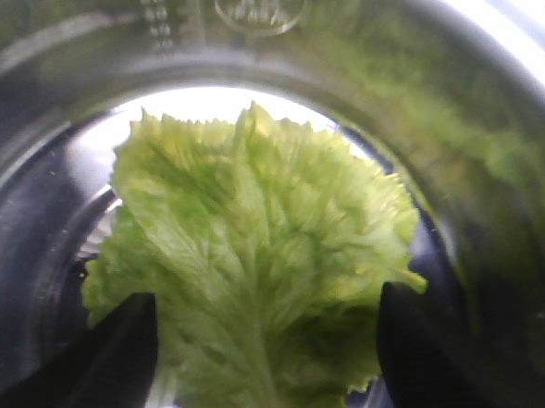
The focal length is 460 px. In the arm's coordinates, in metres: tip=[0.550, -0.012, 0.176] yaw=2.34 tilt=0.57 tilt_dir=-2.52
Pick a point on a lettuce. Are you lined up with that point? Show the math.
Lettuce: pixel (266, 236)
Spot straight below the gripper: (265, 317)
Offset right in the image ≈ 0.000 m
Offset up in the image ≈ 0.021 m
Image right, in the arm's axes = (cos(yaw), sin(yaw)) = (cos(2.34), sin(2.34)) = (-0.696, 0.718)
Image up, in the arm's axes = (-sin(yaw), cos(yaw)) = (-0.718, -0.696)
Move = offset right * image right + offset up * image up = 0.000 * (-0.696, 0.718) + 0.021 * (-0.718, -0.696) = (-0.015, -0.015) m
New position = tip + move = (0.550, -0.012) + (-0.015, -0.015) = (0.535, -0.027) m
Distance to move = sqrt((-0.015)^2 + (-0.015)^2) = 0.021 m
Lined up (within 0.02 m)? 0.021 >= 0.02, so no
